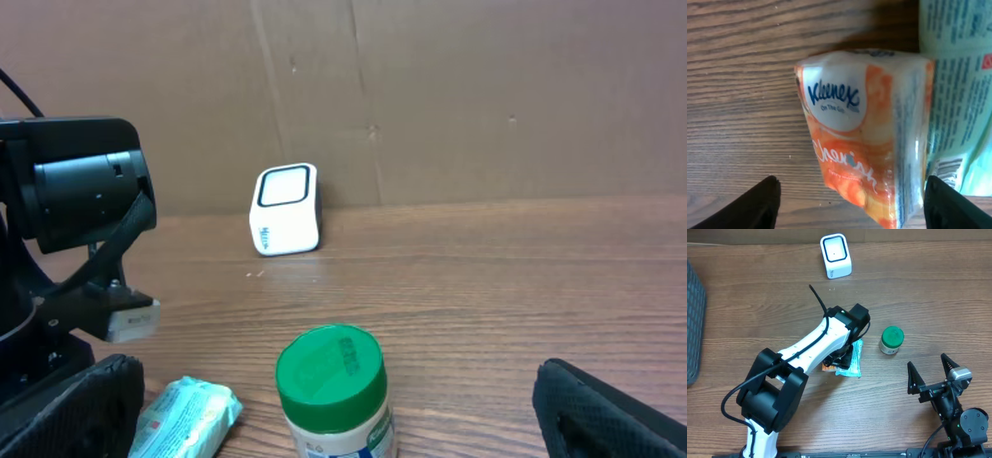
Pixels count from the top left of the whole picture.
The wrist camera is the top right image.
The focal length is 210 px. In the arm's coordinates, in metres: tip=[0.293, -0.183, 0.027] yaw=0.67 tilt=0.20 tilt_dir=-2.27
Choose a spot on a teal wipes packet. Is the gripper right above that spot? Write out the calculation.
Teal wipes packet: pixel (989, 95)
Going straight down, the gripper lands at: (849, 178)
Offset right in the picture ≈ 0.049 m
Offset up in the picture ≈ 0.046 m
Picture right, in the arm's axes = (cos(yaw), sin(yaw)) = (cos(0.67), sin(0.67)) = (0.784, 0.621)
Picture up, in the arm's axes = (-sin(yaw), cos(yaw)) = (-0.621, 0.784)
Move = offset right · picture right + offset up · picture up = 0.049 · (0.784, 0.621) + 0.046 · (-0.621, 0.784) = (0.010, 0.066) m
Goal = tip + move = (0.293, -0.183) + (0.010, 0.066) = (0.303, -0.117) m
Distance to move = √(0.010² + 0.066²) = 0.067 m
Lined up (within 0.02 m)? 0.067 ≥ 0.02, so no
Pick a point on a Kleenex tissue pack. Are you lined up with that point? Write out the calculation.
Kleenex tissue pack: pixel (861, 127)
Going straight down, the gripper lands at: (849, 178)
Offset right in the picture ≈ 0.005 m
Offset up in the picture ≈ 0.032 m
Picture right, in the arm's axes = (cos(yaw), sin(yaw)) = (cos(0.67), sin(0.67)) = (0.784, 0.621)
Picture up, in the arm's axes = (-sin(yaw), cos(yaw)) = (-0.621, 0.784)
Move = offset right · picture right + offset up · picture up = 0.005 · (0.784, 0.621) + 0.032 · (-0.621, 0.784) = (-0.016, 0.028) m
Goal = tip + move = (0.293, -0.183) + (-0.016, 0.028) = (0.277, -0.155) m
Distance to move = √((-0.016)² + 0.028²) = 0.032 m
Lined up (within 0.02 m)? 0.032 ≥ 0.02, so no
